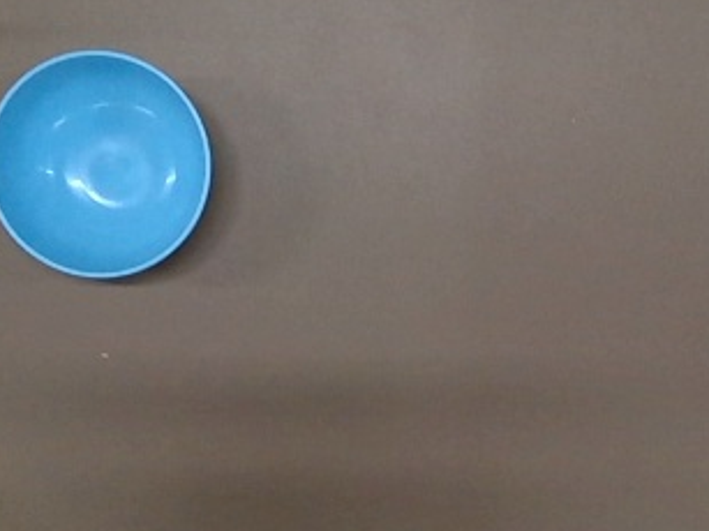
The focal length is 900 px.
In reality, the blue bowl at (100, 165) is 135 mm wide.
